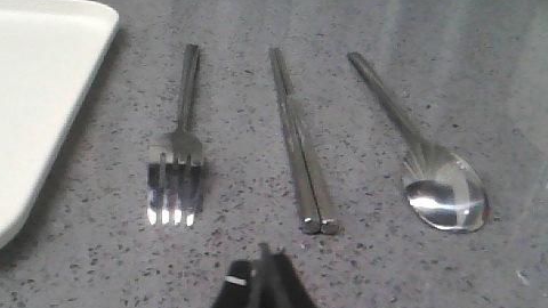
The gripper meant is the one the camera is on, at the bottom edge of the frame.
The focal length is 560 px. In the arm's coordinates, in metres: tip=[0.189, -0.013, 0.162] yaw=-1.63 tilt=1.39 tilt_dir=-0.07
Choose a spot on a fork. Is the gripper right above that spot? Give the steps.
Fork: pixel (178, 153)
Going straight down, the gripper lands: below the image
Error right in the image ≈ -0.035 m
Error up in the image ≈ 0.126 m
Image right, in the arm's axes = (cos(yaw), sin(yaw)) = (cos(-1.63), sin(-1.63)) = (-0.059, -0.998)
Image up, in the arm's axes = (-sin(yaw), cos(yaw)) = (0.998, -0.059)
Move = error right · image right + error up · image up = -0.035 · (-0.059, -0.998) + 0.126 · (0.998, -0.059) = (0.128, 0.027) m
Target = tip + move = (0.189, -0.013) + (0.128, 0.027) = (0.317, 0.014) m
Length of the move = √(0.128² + 0.027²) = 0.131 m
Lined up (within 0.02 m)? 0.131 ≥ 0.02, so no
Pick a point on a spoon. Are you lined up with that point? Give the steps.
Spoon: pixel (427, 155)
Going straight down, the gripper lands: below the image
Error right in the image ≈ 0.084 m
Error up in the image ≈ 0.152 m
Image right, in the arm's axes = (cos(yaw), sin(yaw)) = (cos(-1.63), sin(-1.63)) = (-0.059, -0.998)
Image up, in the arm's axes = (-sin(yaw), cos(yaw)) = (0.998, -0.059)
Move = error right · image right + error up · image up = 0.084 · (-0.059, -0.998) + 0.152 · (0.998, -0.059) = (0.147, -0.093) m
Target = tip + move = (0.189, -0.013) + (0.147, -0.093) = (0.336, -0.106) m
Length of the move = √(0.147² + (-0.093)²) = 0.174 m
Lined up (within 0.02 m)? 0.174 ≥ 0.02, so no
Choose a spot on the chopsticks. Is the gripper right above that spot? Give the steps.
Chopsticks: pixel (300, 144)
Going straight down, the gripper lands: below the image
Error right in the image ≈ 0.021 m
Error up in the image ≈ 0.153 m
Image right, in the arm's axes = (cos(yaw), sin(yaw)) = (cos(-1.63), sin(-1.63)) = (-0.059, -0.998)
Image up, in the arm's axes = (-sin(yaw), cos(yaw)) = (0.998, -0.059)
Move = error right · image right + error up · image up = 0.021 · (-0.059, -0.998) + 0.153 · (0.998, -0.059) = (0.151, -0.030) m
Target = tip + move = (0.189, -0.013) + (0.151, -0.030) = (0.340, -0.043) m
Length of the move = √(0.151² + (-0.030)²) = 0.154 m
Lined up (within 0.02 m)? 0.154 ≥ 0.02, so no
